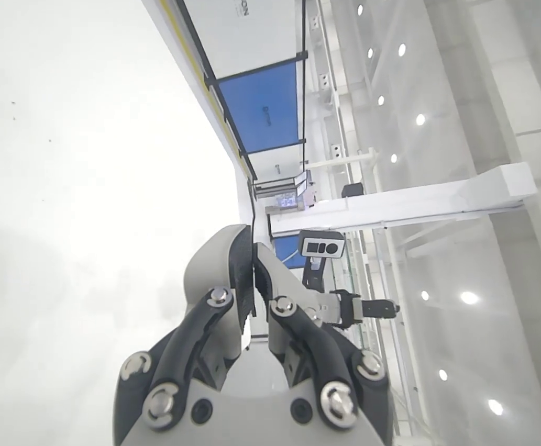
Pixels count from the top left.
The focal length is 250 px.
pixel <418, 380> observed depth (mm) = 3947
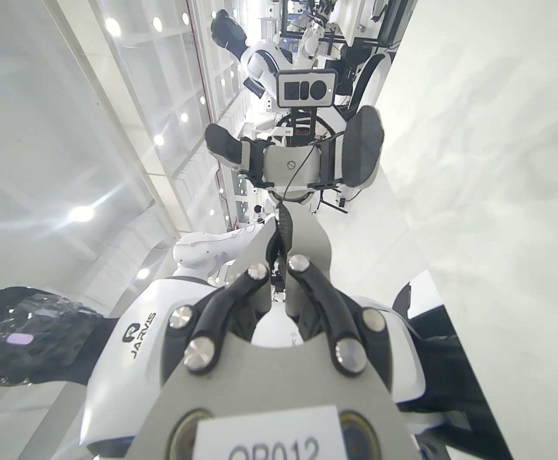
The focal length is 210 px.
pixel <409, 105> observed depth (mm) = 322
